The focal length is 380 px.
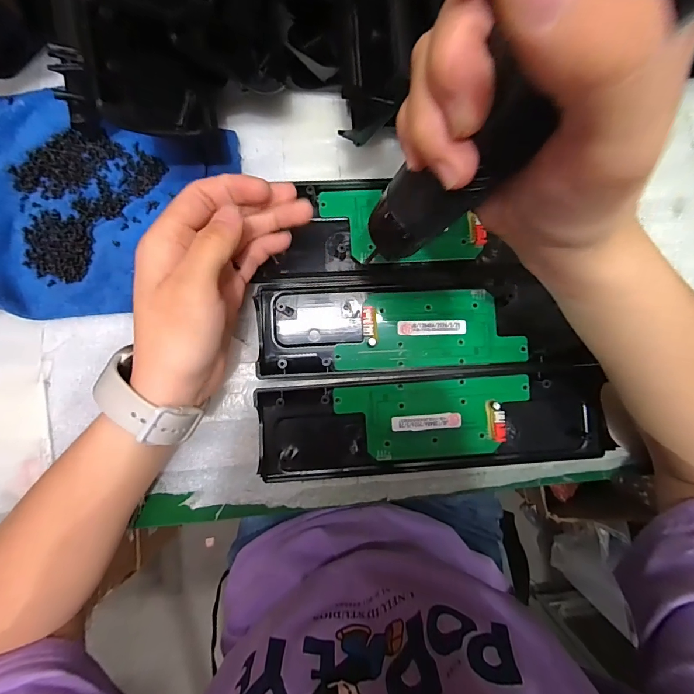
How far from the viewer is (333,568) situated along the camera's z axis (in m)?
0.32

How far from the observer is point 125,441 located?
0.20 m

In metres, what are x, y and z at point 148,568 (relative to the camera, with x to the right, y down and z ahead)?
(-0.542, 0.606, 1.037)

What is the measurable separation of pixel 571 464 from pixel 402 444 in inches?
5.17

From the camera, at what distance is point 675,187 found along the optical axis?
287 millimetres

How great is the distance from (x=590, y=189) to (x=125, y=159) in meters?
0.31

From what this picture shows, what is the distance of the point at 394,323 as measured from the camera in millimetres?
274

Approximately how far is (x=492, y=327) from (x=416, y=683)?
0.740 feet

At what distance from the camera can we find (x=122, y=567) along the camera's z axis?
0.75 m

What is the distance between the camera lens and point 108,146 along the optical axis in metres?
0.28

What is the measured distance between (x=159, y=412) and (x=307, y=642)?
0.18 meters

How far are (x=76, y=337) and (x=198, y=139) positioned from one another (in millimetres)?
168

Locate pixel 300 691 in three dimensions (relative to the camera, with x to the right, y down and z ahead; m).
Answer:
(-0.027, 0.203, 0.224)

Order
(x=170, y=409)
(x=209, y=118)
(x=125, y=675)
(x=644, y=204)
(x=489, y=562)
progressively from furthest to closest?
(x=125, y=675) → (x=489, y=562) → (x=644, y=204) → (x=209, y=118) → (x=170, y=409)

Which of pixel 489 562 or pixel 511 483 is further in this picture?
pixel 489 562

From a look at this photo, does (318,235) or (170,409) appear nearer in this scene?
(170,409)

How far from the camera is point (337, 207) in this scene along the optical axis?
27.6 centimetres

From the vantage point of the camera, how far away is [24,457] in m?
0.27

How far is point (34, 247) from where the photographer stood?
0.906 feet

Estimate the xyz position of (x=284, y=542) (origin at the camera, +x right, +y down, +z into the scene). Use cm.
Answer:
(-6.6, 20.8, 40.2)

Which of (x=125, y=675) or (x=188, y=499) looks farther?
(x=125, y=675)

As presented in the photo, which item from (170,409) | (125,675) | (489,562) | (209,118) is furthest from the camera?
(125,675)

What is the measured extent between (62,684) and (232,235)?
0.905 feet
